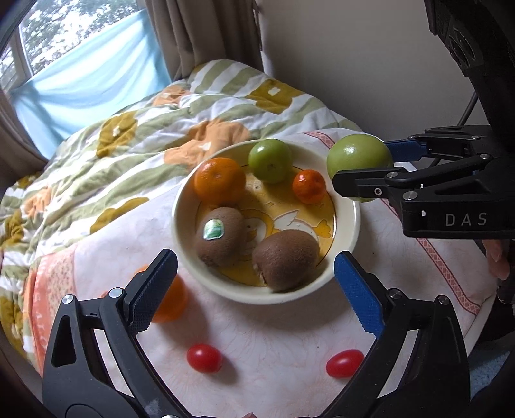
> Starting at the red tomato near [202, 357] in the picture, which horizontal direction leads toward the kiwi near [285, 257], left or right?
right
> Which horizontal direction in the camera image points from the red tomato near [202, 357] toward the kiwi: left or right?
right
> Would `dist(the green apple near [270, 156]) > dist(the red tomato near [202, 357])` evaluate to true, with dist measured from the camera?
yes
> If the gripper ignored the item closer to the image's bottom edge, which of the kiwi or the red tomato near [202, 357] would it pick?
the kiwi
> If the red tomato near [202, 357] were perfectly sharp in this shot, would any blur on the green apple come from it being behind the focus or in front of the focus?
behind the focus
